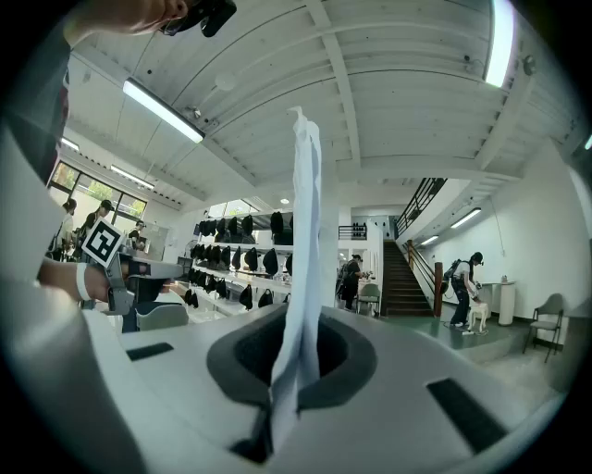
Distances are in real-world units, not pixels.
distance the spot at pixel x=260, y=189 and the spot at pixel x=233, y=255
=> About 145 cm.
Verify: the spot at pixel x=327, y=207 has smaller depth from the camera than the spot at pixel x=260, y=189. Yes or no?
=> Yes.
Please give distance of the spot at pixel x=249, y=287 from the spot at pixel x=255, y=249.
=> Around 42 cm, point to point.
Compute the depth of the spot at pixel x=233, y=255 in camera coordinates.
=> The depth is 168 cm.
Depth reading at the spot at pixel x=188, y=305?
=> Somewhere near 186 cm.
The spot at pixel x=207, y=196 — depth?
=> It's about 343 cm away.
Using depth, how far is the spot at pixel x=188, y=305 from the spot at pixel x=207, y=196?
=> Around 281 cm, point to point.
What's the depth to the spot at pixel x=249, y=287?
=> It's roughly 140 cm from the lens.
